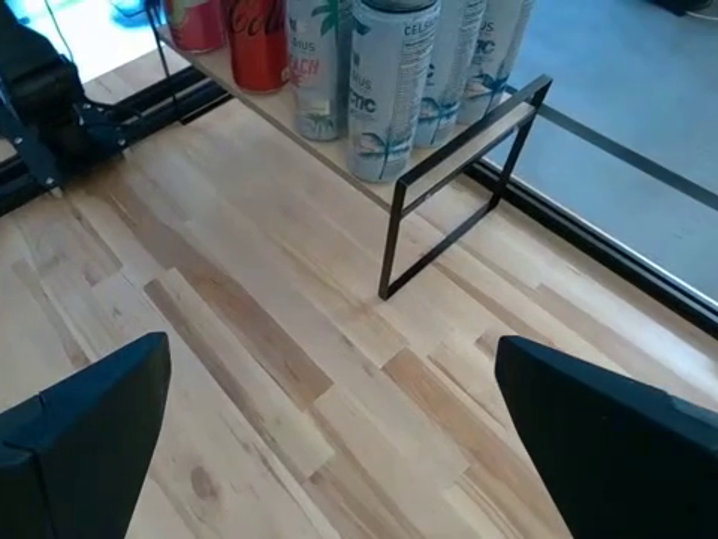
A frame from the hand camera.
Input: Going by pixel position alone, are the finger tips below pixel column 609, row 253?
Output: Yes.
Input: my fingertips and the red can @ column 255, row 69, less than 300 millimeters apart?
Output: no
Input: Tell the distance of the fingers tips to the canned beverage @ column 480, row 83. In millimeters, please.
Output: About 393 millimeters straight-line.
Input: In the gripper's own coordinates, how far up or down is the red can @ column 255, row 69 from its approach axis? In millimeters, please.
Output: Shift 73 millimeters up.
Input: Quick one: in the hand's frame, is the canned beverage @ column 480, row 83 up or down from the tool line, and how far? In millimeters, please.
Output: It's 60 millimeters up.
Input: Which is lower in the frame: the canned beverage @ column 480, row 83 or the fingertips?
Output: In the frame, the fingertips appear lower than the canned beverage @ column 480, row 83.
